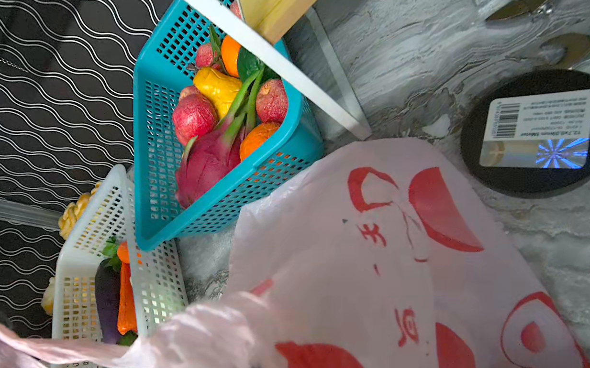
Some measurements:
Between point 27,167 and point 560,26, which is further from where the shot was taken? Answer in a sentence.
Point 27,167 is more distant.

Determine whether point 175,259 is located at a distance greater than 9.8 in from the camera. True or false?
true

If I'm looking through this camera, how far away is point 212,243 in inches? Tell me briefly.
Looks like 17.5 in.

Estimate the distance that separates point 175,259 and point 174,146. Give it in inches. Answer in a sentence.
That's roughly 6.4 in.

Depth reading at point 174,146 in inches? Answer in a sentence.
Its depth is about 19.0 in.

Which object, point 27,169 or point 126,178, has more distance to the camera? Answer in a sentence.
My answer is point 27,169.

